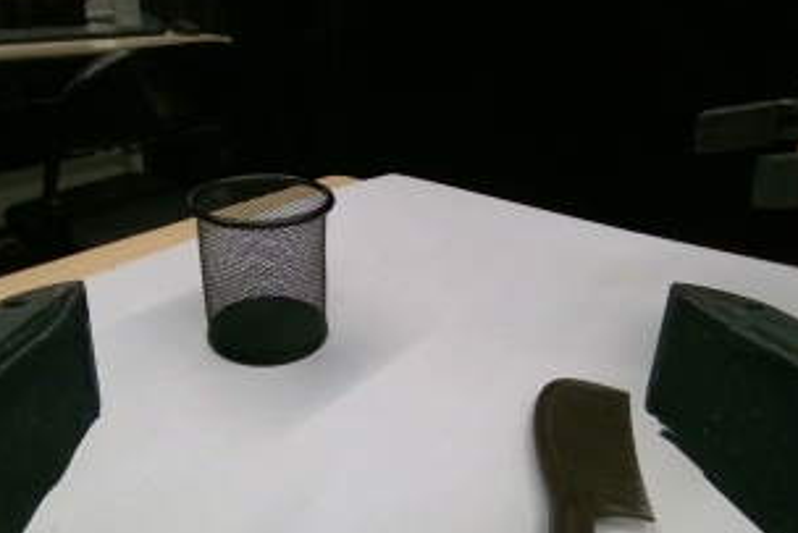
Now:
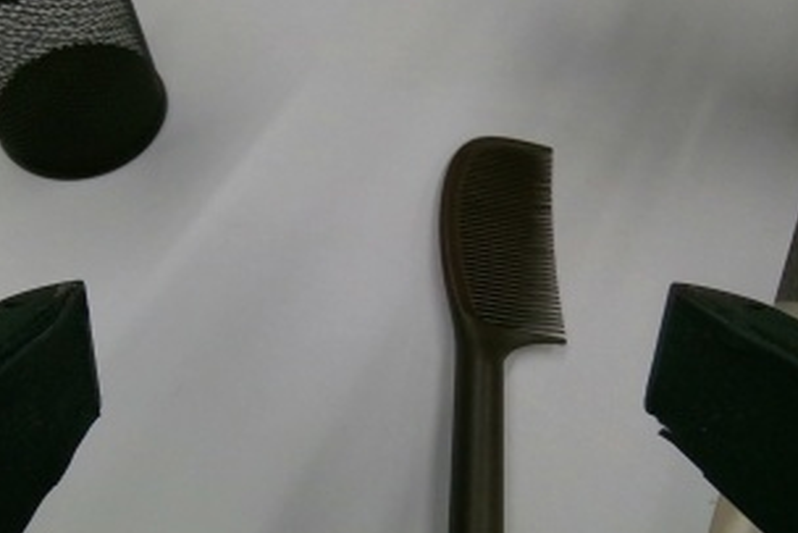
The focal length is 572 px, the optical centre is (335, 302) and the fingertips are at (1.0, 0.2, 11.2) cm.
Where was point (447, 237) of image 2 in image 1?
[541, 432]
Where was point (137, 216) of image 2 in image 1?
[291, 393]
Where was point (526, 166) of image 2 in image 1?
[606, 398]
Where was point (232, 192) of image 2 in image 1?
[367, 388]
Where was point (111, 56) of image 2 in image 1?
[298, 304]
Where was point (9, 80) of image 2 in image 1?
[230, 303]
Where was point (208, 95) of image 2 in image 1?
[358, 333]
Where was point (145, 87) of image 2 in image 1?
[315, 322]
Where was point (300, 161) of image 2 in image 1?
[423, 377]
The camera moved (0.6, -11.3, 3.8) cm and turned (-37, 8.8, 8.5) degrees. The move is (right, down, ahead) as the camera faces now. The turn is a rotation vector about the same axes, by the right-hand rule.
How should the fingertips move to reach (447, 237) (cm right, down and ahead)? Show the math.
Same point in image 1: (541, 432)
Lens distortion: small
Corrected for the turn = (541, 432) rotated by (37, -8.8, -8.5) degrees = (445, 20)
Shift in y = 20 − 237 = -217 px
Pixels from centre = 20 − 302 = -282 px
Depth = (focal length × move down − pixels from centre × move ahead) / shift = (572 × (-11.3) − (-282) × 3.8) / (-217) = (-6463.6 − (-1071.6)) / (-217) = -5392 / (-217) = 24.8 cm
Right of the camera = (x − centre x) × depth / focal length = (447 − 335) × 24.8 / 572 = 4.9 cm
Down from the camera = (y − centre y) × depth / focal length = (237 − 302) × 24.8 / 572 = -2.8 cm
Offset = (right, down, depth) − fingertips = (4.9, -2.8, 24.8) − (1.0, 0.2, 11.2) = (3.9, -3.0, 13.6) cm
If I closed now, would that point be between the fingertips? no
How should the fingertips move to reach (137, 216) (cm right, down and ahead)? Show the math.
Same point in image 1: (291, 393)
Lens distortion: small
Corrected for the turn = (291, 393) rotated by (37, -8.8, -8.5) degrees = (173, 11)
Shift in y = 11 − 216 = -205 px
Pixels from centre = 11 − 302 = -291 px
Depth = (focal length × move down − pixels from centre × move ahead) / shift = (572 × (-11.3) − (-291) × 3.8) / (-205) = (-6463.6 − (-1105.8)) / (-205) = -5357.8 / (-205) = 26.1 cm
Right of the camera = (x − centre x) × depth / focal length = (137 − 335) × 26.1 / 572 = -9.0 cm
Down from the camera = (y − centre y) × depth / focal length = (216 − 302) × 26.1 / 572 = -3.9 cm
Offset = (right, down, depth) − fingertips = (-9.0, -3.9, 26.1) − (1.0, 0.2, 11.2) = (-10.0, -4.1, 14.9) cm
If I closed now, would that point be between the fingertips? no
